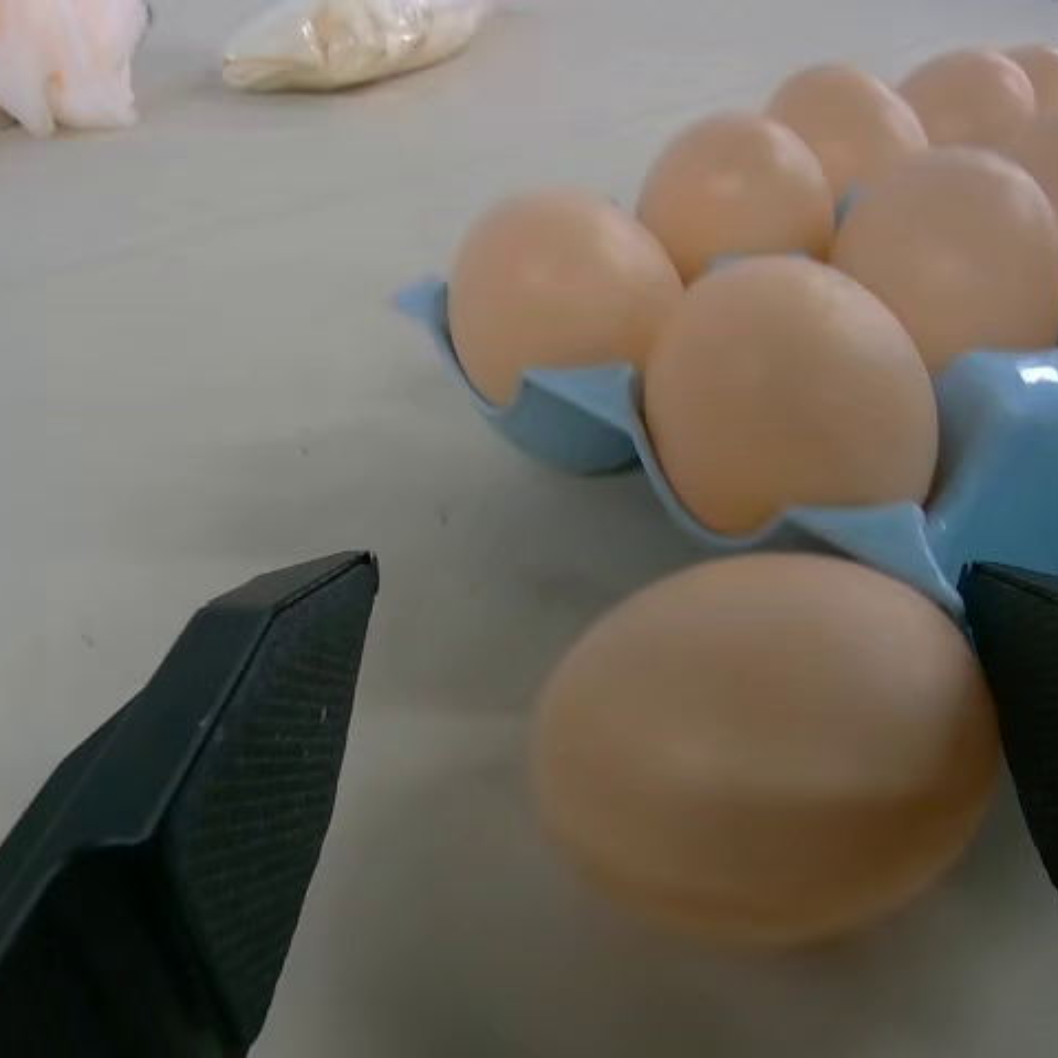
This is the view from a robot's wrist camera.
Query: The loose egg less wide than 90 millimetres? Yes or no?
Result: yes
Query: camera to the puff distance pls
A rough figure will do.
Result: about 307 millimetres
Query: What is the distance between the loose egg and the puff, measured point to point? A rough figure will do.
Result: about 370 millimetres
